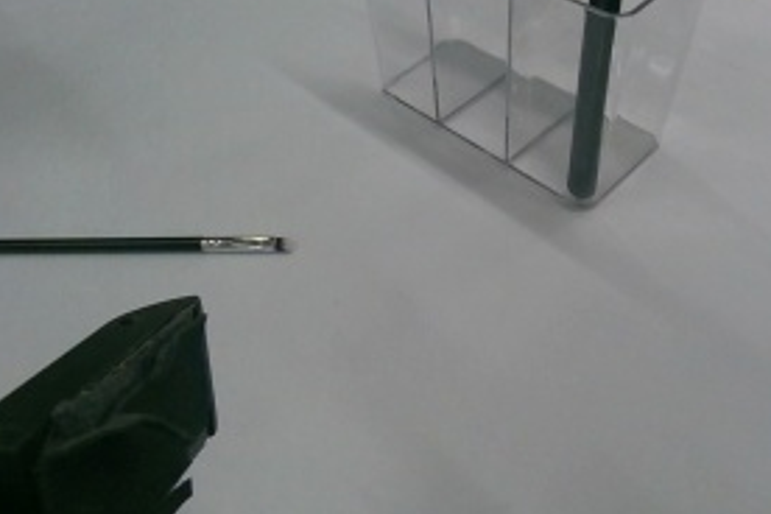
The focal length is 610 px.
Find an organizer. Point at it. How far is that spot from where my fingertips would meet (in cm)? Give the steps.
Where the fingertips would meet: pixel (495, 336), depth ≈ 11.2 cm
Organizer: pixel (493, 26), depth ≈ 21.5 cm
Forward = object depth - fingertip depth = 21.5 - 11.2 = 10.3 cm
Right of the fingertips ≈ 0.7 cm
Down from the fingertips ≈ -10.2 cm
Distance = sqrt(forward^2 + right^2 + down^2) = sqrt(10.3^2 + 0.7^2 + (-10.2)^2) = 14.5 cm
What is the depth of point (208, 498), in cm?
19.0
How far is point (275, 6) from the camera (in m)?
0.353
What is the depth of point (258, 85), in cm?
31.1
